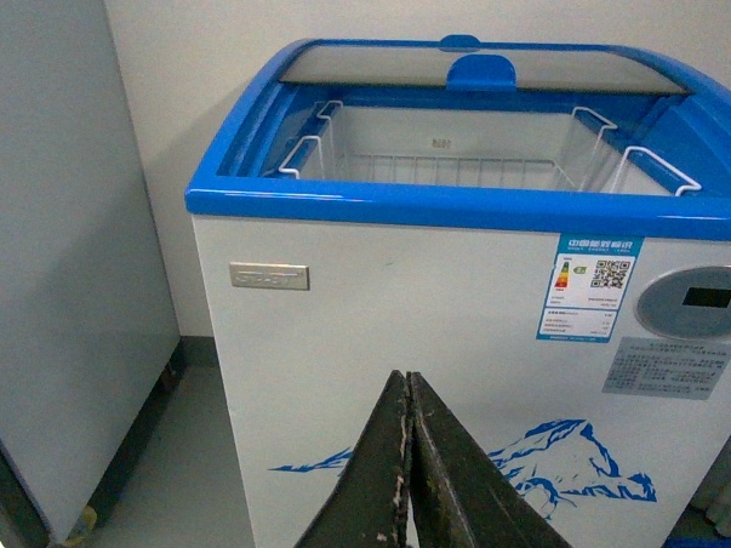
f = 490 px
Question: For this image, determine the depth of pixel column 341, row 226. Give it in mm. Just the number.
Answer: 381

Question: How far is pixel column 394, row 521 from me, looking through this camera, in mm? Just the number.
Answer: 61

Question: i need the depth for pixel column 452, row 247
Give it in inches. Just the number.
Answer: 15.0

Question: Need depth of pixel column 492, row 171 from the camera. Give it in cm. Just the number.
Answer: 88.8

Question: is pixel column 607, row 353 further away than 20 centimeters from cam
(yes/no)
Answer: yes

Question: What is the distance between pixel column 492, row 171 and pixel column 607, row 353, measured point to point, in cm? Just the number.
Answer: 53.5

